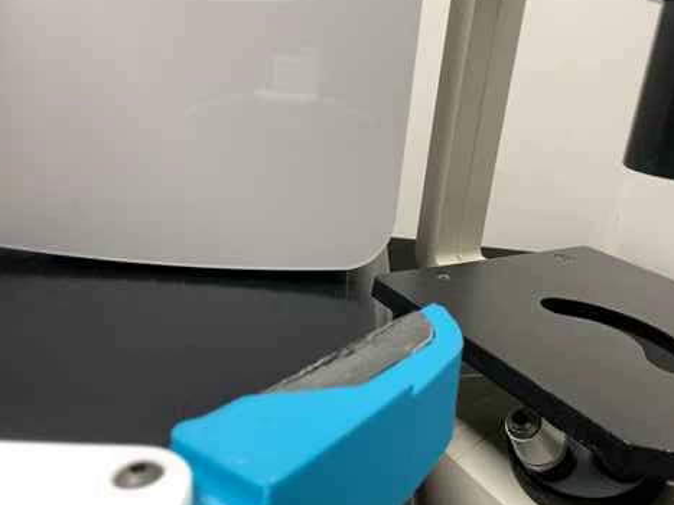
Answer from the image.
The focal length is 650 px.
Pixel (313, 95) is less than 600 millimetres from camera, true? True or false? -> true
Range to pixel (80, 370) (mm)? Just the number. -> 331
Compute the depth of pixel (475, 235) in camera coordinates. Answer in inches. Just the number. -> 17.2
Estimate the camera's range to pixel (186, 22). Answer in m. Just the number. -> 0.361
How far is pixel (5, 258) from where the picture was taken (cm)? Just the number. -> 44.5
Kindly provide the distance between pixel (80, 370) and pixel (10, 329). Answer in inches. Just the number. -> 2.4
